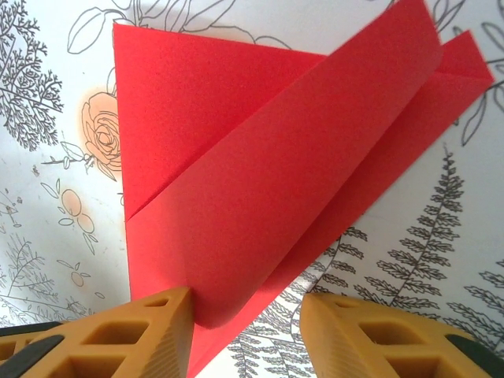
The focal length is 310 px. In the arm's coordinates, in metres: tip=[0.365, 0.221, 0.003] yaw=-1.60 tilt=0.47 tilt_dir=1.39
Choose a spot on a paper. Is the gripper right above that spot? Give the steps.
Paper: pixel (223, 212)
Where the gripper would land: (254, 301)
Gap right in the image ≈ -0.008 m
Gap up in the image ≈ 0.030 m
Image right, in the arm's axes = (cos(yaw), sin(yaw)) = (cos(-1.60), sin(-1.60)) = (-0.029, -1.000)
Image up, in the arm's axes = (-sin(yaw), cos(yaw)) = (1.000, -0.029)
Move = gap right · image right + gap up · image up = -0.008 · (-0.029, -1.000) + 0.030 · (1.000, -0.029) = (0.030, 0.007) m
New position = tip + move = (0.365, 0.221) + (0.030, 0.007) = (0.395, 0.228) m
Length of the move = √(0.030² + 0.007²) = 0.031 m
Lined up (within 0.02 m)? 0.031 ≥ 0.02, so no
